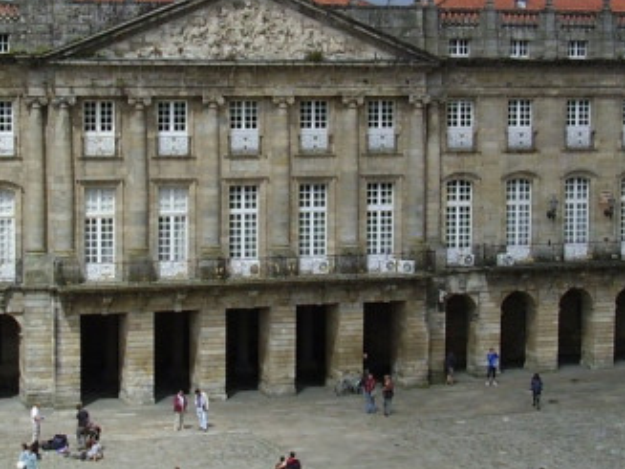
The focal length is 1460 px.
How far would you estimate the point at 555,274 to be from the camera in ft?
177

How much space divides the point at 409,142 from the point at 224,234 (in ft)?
24.5

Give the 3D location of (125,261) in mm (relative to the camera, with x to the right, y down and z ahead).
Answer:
(-6189, 886, 48269)

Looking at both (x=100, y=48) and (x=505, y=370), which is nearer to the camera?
(x=100, y=48)

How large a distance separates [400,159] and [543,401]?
9484 mm

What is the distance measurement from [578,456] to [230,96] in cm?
1619

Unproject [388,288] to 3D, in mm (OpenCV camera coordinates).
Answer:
(2637, 1838, 51263)

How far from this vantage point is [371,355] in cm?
5547

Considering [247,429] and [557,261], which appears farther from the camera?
[557,261]

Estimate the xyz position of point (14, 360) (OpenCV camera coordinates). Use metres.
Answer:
(-10.48, 4.44, 51.37)

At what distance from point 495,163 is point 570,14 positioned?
6.41m

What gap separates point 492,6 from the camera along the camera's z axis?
52905 mm

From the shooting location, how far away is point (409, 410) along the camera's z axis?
48609 millimetres

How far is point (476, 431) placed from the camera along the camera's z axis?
1805 inches

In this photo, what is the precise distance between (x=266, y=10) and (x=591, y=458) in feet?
58.5

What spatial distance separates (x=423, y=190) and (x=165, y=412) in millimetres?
11989

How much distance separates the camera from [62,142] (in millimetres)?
47202

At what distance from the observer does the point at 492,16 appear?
5255cm

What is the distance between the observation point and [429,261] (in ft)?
170

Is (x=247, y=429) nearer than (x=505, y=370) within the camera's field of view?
Yes

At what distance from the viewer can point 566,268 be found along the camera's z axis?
53957 mm
